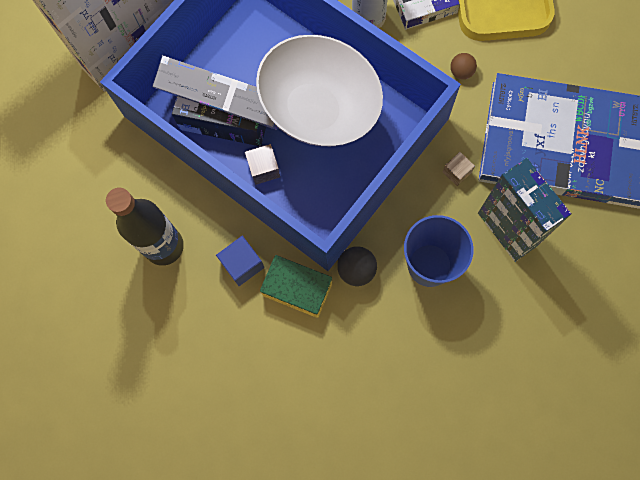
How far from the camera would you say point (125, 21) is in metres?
1.077

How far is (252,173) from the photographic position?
108.7 cm

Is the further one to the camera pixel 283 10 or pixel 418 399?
pixel 283 10

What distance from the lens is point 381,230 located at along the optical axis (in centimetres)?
110.5

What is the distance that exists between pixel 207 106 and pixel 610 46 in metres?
0.629

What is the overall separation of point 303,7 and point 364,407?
0.596m

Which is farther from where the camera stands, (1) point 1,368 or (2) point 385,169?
(1) point 1,368

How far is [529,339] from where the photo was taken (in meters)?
1.060

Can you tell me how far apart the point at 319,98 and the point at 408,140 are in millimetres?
147

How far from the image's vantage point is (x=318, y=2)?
108.2 centimetres

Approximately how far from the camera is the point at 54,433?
3.436 feet

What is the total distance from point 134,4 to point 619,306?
811 millimetres

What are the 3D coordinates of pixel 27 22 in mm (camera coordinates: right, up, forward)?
(-470, 350, 1206)

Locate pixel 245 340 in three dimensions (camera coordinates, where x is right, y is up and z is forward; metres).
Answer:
(-0.106, -0.144, 1.071)

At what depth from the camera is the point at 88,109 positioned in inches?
45.90

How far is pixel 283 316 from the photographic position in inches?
42.44

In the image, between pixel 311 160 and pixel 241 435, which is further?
pixel 311 160
